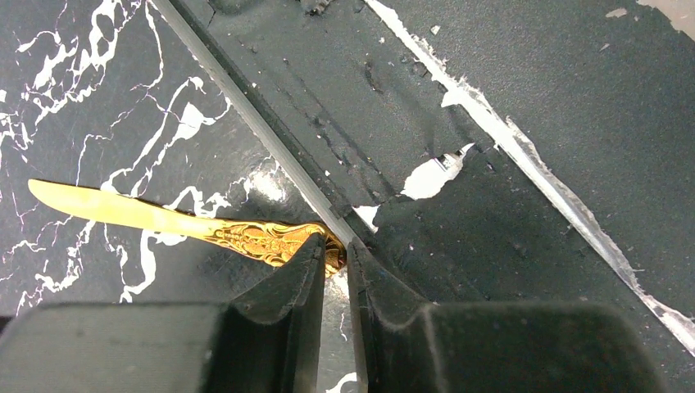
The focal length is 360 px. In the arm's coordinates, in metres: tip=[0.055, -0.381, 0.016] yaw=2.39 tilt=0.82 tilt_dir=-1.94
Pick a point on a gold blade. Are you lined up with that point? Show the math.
Gold blade: at (90, 204)
Where the gripper would land if lowered straight down: (337, 240)
Offset right in the image ≈ -0.163 m
Offset up in the image ≈ 0.005 m
Image right, in the arm's axes = (cos(yaw), sin(yaw)) = (cos(2.39), sin(2.39)) = (-0.731, 0.683)
Image up, in the arm's axes = (-sin(yaw), cos(yaw)) = (-0.683, -0.731)
Move = offset right × image right + offset up × image up = -0.163 × (-0.731, 0.683) + 0.005 × (-0.683, -0.731) = (0.116, -0.115) m
Goal = tip + move = (0.055, -0.381) + (0.116, -0.115) = (0.171, -0.496) m
Distance to move = √(0.116² + (-0.115)²) = 0.163 m
Lined up (within 0.02 m)? 0.163 ≥ 0.02, so no
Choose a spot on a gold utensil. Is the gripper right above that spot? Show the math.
Gold utensil: at (266, 241)
Where the gripper would land if lowered straight down: (337, 240)
Offset right in the image ≈ -0.034 m
Offset up in the image ≈ -0.003 m
Image right, in the arm's axes = (cos(yaw), sin(yaw)) = (cos(2.39), sin(2.39)) = (-0.731, 0.683)
Image up, in the arm's axes = (-sin(yaw), cos(yaw)) = (-0.683, -0.731)
Move = offset right × image right + offset up × image up = -0.034 × (-0.731, 0.683) + (-0.003) × (-0.683, -0.731) = (0.027, -0.021) m
Goal = tip + move = (0.055, -0.381) + (0.027, -0.021) = (0.082, -0.402) m
Distance to move = √(0.027² + (-0.021)²) = 0.034 m
Lined up (within 0.02 m)? 0.034 ≥ 0.02, so no
